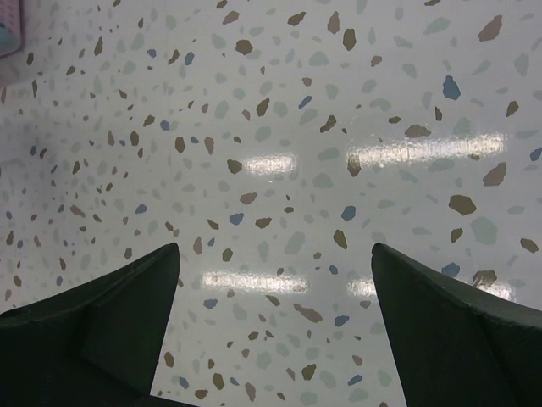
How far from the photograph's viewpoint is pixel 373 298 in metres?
0.310

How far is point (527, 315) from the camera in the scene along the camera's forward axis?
0.069 meters

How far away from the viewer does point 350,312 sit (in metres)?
0.318

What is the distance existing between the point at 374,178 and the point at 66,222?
42.0 cm

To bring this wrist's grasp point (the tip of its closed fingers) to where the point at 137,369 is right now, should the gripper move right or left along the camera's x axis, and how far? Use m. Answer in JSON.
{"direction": "left", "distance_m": 0.042}

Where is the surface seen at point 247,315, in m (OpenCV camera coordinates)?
(-0.033, 0.115, 0.360)

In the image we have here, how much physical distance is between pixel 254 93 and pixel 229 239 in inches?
6.23

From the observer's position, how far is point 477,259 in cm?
27.8

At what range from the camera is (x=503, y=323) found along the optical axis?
0.062m

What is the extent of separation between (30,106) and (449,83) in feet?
1.824

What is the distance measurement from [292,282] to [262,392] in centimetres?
12.6

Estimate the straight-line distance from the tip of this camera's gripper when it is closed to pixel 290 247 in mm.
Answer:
192

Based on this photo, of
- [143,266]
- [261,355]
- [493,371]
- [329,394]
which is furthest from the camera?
[261,355]

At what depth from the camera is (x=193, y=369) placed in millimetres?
388

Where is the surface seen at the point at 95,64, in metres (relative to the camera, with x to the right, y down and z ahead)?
(-0.242, -0.191, 0.436)

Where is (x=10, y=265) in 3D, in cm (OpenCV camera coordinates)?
(-41.8, 8.9, 51.4)

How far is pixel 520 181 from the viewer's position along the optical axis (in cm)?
26.5

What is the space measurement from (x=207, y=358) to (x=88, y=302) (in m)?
0.338

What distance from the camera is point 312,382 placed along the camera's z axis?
334 mm

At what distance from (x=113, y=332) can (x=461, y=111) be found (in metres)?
0.299

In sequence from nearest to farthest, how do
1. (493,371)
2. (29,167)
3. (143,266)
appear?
(493,371) < (143,266) < (29,167)

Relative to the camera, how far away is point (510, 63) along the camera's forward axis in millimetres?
265

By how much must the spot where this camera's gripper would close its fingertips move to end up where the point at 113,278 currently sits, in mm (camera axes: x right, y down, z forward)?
(-47, 3, -51)

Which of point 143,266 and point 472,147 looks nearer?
point 143,266

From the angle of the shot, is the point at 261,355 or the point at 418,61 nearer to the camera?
the point at 418,61

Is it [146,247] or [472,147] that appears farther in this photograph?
[146,247]

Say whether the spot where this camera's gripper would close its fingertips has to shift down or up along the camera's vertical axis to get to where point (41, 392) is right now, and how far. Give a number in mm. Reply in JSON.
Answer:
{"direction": "down", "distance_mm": 18}
